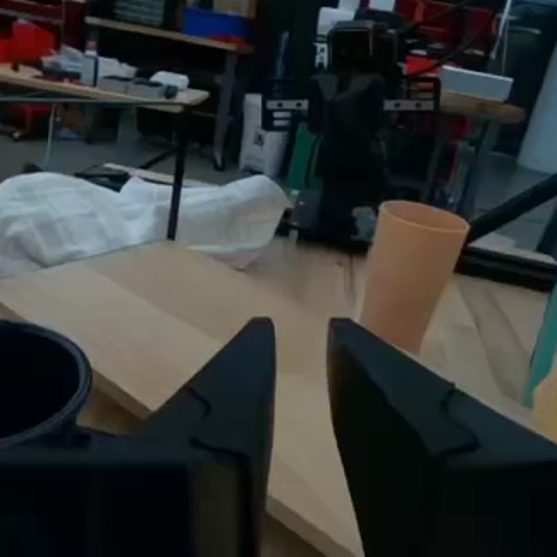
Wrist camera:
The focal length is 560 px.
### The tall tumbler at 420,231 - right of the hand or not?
Yes.

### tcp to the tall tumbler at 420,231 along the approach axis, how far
33.6 cm.

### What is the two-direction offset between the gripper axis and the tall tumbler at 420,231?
Right by 12.1 cm, down by 8.3 cm.

